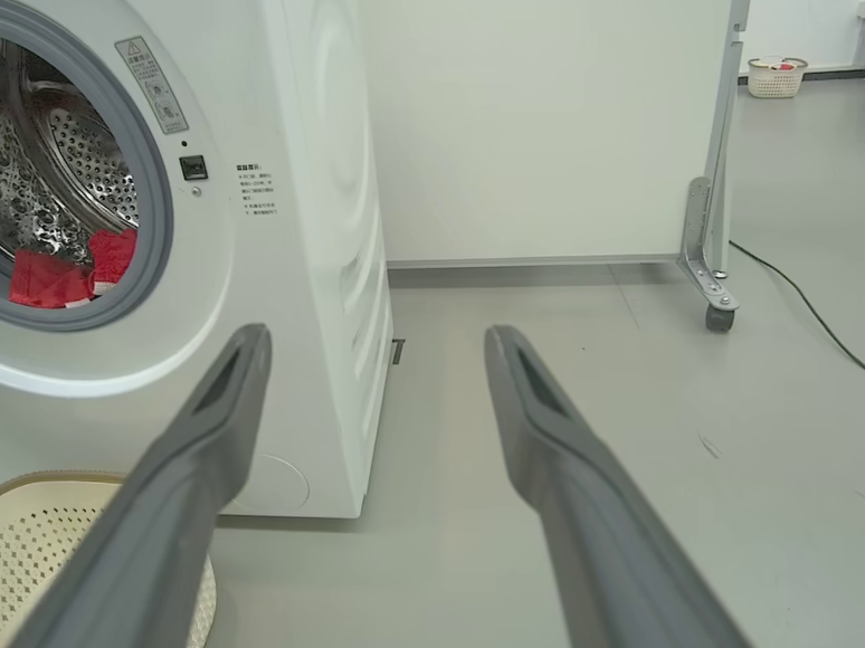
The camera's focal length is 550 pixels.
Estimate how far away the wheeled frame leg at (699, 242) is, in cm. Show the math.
Actual size ≈ 25.2 cm
Edge pixels: (688, 192), (719, 331)
Apparent size = √((719 - 688)² + (331 - 192)²) = 142 px
Depth = focal length · actual size / apparent size = 550 · 25.2 / 142 = 97.6 cm
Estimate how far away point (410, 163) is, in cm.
102.7
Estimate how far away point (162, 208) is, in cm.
49.5
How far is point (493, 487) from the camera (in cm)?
69.6
